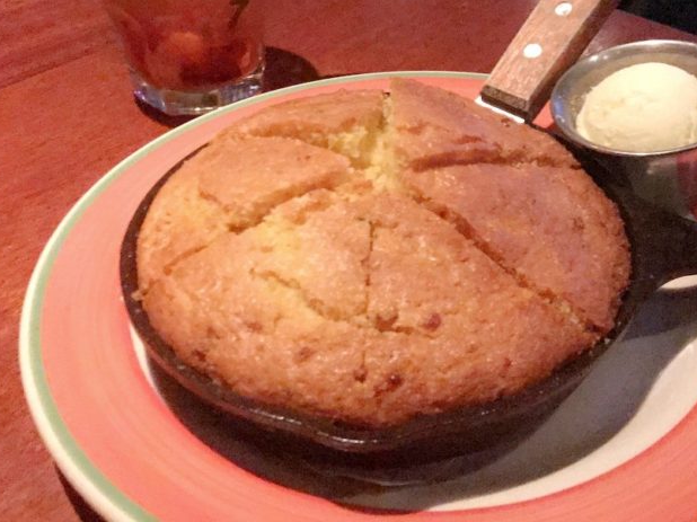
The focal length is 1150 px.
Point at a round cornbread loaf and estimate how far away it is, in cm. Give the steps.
Position in the image: (379, 256)
Edges: (137, 256), (628, 253)
Apparent size = √((628 − 137)² + (256 − 253)²) = 491 px
Real size ≈ 15.3 cm
Distance = focal length × real size / apparent size = 1150 × 15.3 / 491 = 35.8 cm
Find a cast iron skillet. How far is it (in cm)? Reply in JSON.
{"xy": [530, 407], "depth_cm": 32.5}
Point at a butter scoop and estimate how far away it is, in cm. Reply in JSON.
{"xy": [647, 109], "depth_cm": 44.5}
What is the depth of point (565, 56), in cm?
45.3
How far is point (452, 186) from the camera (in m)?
0.374
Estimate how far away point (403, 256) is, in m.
0.353
